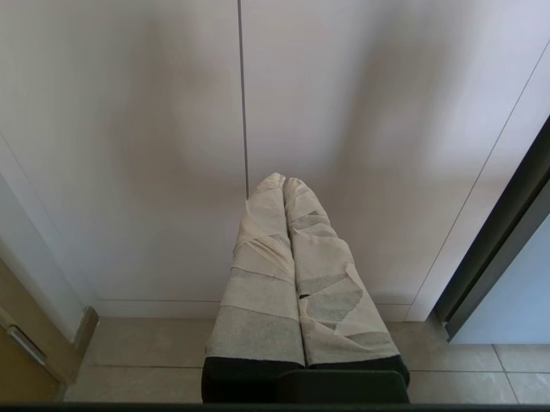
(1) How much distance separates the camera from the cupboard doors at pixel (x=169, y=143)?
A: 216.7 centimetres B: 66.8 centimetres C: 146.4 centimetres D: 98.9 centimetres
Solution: B
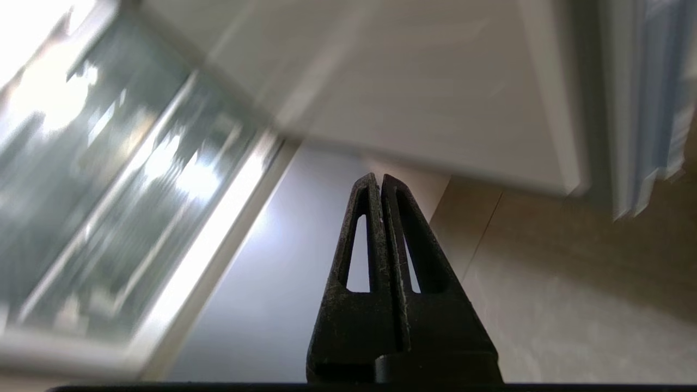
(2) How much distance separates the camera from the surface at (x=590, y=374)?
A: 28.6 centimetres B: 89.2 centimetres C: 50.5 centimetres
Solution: B
